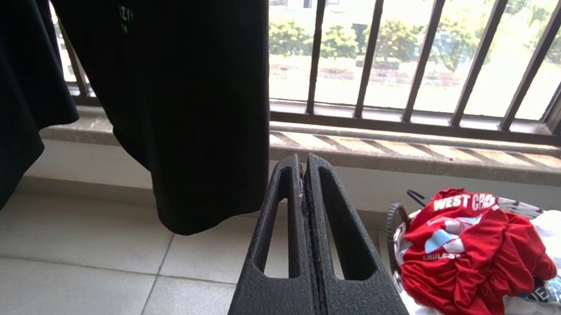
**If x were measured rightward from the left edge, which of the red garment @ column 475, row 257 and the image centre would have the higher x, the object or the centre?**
the object

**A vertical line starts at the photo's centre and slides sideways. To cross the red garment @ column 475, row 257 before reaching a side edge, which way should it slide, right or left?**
right

